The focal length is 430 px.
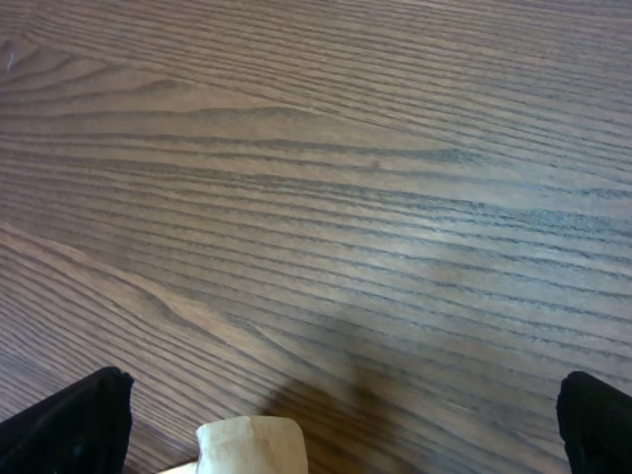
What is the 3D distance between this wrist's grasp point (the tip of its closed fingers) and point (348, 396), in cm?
12.4

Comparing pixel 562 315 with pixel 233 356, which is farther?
pixel 233 356

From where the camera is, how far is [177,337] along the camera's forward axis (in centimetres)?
24.6

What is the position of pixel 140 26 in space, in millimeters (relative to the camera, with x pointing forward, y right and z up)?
(288, -114, 138)

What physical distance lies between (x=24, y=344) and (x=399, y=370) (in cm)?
23.3

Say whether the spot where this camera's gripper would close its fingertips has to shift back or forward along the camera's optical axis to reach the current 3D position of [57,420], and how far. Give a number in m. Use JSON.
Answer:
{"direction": "back", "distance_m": 0.021}

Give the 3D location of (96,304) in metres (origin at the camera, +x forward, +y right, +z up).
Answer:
(0.266, -0.130, -0.041)

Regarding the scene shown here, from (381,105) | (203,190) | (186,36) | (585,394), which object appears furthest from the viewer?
(186,36)

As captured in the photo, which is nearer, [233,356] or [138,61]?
[233,356]

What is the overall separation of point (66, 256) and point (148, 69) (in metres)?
0.128

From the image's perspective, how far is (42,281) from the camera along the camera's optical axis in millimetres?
282

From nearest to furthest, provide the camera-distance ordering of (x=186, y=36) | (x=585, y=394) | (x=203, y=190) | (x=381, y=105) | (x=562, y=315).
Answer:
(x=585, y=394)
(x=562, y=315)
(x=381, y=105)
(x=203, y=190)
(x=186, y=36)

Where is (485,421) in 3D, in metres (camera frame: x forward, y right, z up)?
(0.188, 0.077, -0.085)

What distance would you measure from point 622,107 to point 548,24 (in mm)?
56

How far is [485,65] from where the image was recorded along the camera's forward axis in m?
0.211

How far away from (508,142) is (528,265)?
0.200 feet

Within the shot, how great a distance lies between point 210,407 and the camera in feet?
0.765

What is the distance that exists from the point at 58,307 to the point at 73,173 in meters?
0.085

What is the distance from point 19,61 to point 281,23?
199 millimetres

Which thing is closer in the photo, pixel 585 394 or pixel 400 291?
pixel 585 394

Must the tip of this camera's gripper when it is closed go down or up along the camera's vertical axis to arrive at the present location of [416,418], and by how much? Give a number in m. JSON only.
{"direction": "down", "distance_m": 0.051}

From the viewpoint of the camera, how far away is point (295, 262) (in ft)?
0.752

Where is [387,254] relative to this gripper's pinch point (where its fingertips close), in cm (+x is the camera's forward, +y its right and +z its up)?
(11.9, 2.8, 2.5)

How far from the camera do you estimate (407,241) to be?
0.211 meters

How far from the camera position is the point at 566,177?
191mm

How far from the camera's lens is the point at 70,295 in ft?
0.898

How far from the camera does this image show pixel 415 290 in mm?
207
